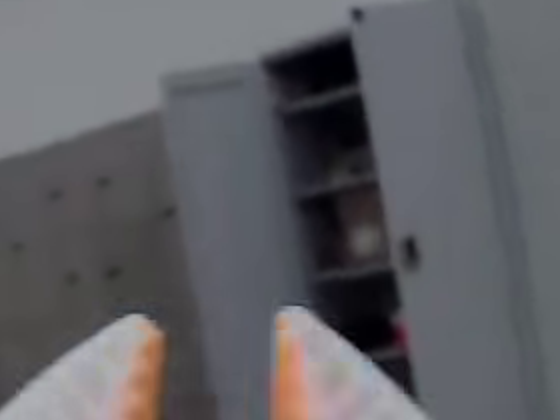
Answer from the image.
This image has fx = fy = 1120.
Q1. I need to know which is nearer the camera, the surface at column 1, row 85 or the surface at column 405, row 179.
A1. the surface at column 405, row 179

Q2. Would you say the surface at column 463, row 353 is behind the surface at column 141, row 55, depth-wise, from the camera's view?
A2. no

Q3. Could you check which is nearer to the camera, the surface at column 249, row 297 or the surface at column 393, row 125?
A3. the surface at column 393, row 125

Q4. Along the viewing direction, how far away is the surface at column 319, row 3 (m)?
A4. 4.16 m

